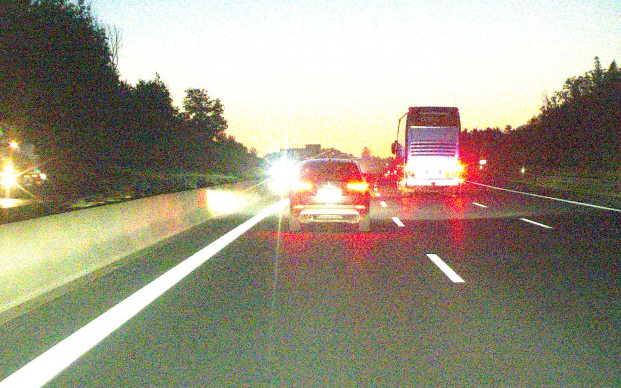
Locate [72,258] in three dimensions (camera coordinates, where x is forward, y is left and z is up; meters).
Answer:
(20.05, 2.95, -0.79)

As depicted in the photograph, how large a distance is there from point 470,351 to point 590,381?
6.64ft

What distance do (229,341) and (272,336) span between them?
54 centimetres

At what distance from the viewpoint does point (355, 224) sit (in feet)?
109

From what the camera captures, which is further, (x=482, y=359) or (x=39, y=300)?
(x=39, y=300)

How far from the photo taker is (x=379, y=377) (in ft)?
38.5

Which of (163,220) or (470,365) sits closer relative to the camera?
(470,365)

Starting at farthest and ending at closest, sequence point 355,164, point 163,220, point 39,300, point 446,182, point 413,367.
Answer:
1. point 446,182
2. point 355,164
3. point 163,220
4. point 39,300
5. point 413,367

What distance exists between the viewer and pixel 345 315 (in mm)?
16287

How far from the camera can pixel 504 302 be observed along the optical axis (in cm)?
1794

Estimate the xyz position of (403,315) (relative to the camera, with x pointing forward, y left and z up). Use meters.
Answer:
(16.46, -0.95, -1.23)

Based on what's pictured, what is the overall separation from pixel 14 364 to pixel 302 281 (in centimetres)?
881

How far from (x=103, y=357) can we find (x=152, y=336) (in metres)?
1.56

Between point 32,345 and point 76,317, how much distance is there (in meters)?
2.57

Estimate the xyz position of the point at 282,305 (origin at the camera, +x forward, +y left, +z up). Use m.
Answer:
(17.57, 0.30, -1.21)

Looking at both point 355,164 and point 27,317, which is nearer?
point 27,317

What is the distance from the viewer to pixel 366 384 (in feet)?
37.3

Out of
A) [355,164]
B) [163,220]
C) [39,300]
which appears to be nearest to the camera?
[39,300]

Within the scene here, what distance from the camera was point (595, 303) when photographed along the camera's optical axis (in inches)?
699

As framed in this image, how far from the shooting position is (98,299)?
59.2 feet

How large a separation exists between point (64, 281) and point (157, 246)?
866 centimetres

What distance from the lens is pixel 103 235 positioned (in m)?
22.7

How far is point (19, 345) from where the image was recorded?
13.4 meters
